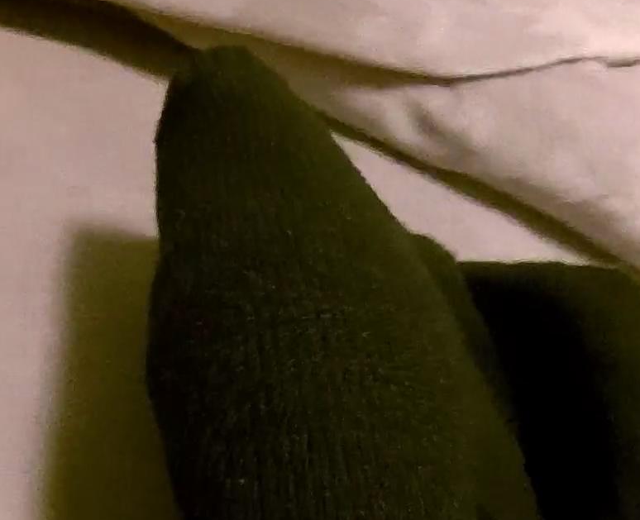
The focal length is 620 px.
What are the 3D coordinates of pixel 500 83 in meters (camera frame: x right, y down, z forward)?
(0.128, -0.131, 0.425)

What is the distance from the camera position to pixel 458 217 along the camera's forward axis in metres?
0.418

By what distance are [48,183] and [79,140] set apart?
3.5 centimetres

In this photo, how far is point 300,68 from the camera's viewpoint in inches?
14.68

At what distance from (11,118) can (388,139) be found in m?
0.238

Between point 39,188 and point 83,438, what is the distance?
11.9 cm

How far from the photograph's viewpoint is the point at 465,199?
0.435m

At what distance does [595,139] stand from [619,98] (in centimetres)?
6.6

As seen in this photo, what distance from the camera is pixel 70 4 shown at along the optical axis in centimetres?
34.1

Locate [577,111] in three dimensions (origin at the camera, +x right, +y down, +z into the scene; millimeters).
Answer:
(197, -122, 447)

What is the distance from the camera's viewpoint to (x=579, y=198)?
0.448m

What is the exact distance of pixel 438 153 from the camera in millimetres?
418

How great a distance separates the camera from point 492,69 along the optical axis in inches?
16.53

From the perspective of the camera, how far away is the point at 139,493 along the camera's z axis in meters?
0.198

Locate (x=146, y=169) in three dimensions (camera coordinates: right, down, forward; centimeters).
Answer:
(-8.5, -4.6, 29.9)

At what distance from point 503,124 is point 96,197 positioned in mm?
281

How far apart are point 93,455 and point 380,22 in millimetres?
303

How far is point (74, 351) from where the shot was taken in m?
0.223
